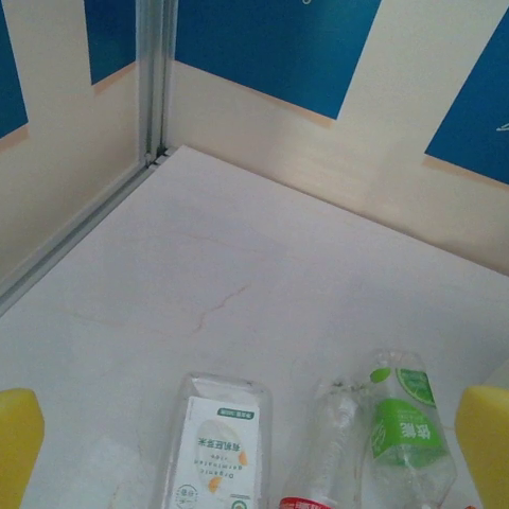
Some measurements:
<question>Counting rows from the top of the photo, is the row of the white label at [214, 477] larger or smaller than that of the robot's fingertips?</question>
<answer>larger</answer>
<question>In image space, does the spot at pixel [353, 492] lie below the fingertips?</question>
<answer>yes</answer>
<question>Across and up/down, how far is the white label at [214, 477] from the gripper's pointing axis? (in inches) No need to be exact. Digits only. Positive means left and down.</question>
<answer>1, 8</answer>
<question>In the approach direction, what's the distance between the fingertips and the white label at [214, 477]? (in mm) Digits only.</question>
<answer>137</answer>
